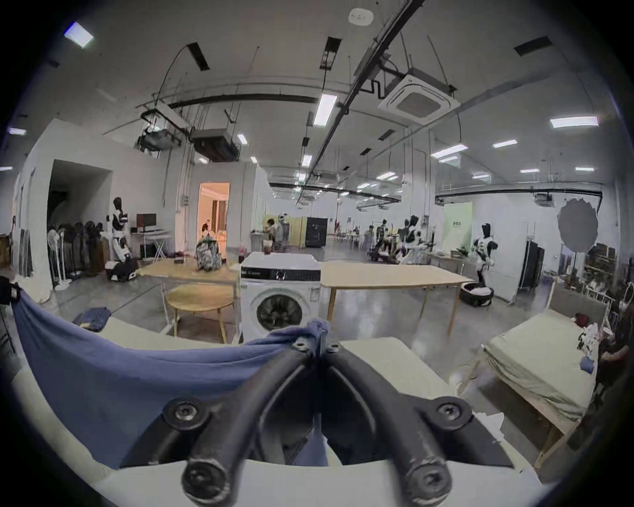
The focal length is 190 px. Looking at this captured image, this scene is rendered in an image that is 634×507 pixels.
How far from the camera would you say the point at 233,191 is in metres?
5.560

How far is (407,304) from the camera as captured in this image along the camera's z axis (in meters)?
2.872

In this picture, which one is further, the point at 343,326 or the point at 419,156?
the point at 419,156

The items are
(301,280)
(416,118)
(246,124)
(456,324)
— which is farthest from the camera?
(246,124)

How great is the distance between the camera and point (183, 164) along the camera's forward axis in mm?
4515

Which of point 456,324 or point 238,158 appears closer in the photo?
point 456,324

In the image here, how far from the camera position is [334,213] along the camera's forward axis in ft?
25.596

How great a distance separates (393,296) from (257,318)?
275.1cm

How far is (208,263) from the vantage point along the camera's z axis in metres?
1.374

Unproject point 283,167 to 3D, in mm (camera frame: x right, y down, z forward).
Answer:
(-1557, -3956, 8011)

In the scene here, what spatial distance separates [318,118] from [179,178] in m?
4.482

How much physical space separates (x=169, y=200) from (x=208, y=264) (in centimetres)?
510.0

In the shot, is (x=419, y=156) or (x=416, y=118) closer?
(x=416, y=118)

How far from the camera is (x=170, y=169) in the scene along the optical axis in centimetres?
432.7

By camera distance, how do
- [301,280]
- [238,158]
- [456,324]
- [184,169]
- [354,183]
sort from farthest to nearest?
[354,183] → [238,158] → [184,169] → [456,324] → [301,280]

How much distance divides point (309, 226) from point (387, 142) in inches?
202.30

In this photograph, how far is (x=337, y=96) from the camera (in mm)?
2478

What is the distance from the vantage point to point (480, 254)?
2443 millimetres

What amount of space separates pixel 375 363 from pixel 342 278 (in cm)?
84.8

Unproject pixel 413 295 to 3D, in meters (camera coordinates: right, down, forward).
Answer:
(1.919, 0.828, 3.357)

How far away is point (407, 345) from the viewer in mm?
1750

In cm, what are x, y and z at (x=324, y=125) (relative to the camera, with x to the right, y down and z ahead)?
(16.3, -289.5, 363.1)

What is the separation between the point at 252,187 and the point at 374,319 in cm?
535.7
